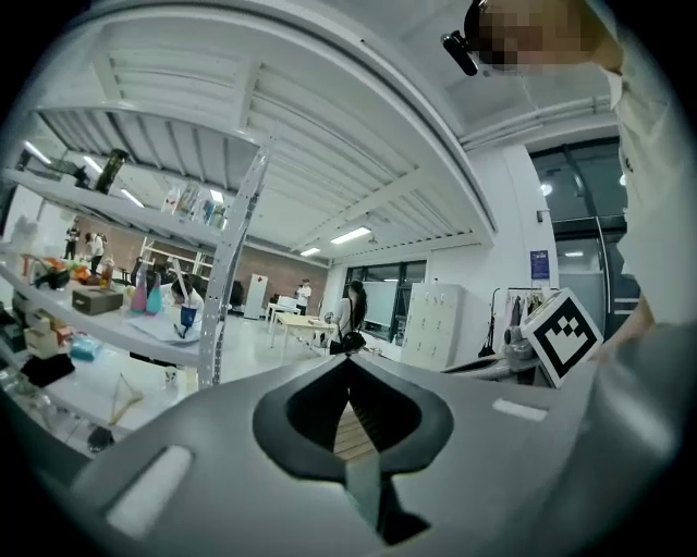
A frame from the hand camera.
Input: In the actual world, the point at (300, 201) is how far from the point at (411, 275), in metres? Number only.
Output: 3.09
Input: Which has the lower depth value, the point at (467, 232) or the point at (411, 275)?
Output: point at (467, 232)
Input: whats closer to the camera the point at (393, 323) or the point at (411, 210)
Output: point at (411, 210)
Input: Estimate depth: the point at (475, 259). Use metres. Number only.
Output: 2.63
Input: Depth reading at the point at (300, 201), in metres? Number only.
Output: 2.76
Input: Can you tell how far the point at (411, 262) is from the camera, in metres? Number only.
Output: 4.14
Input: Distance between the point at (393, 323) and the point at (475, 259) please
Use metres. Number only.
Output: 2.44
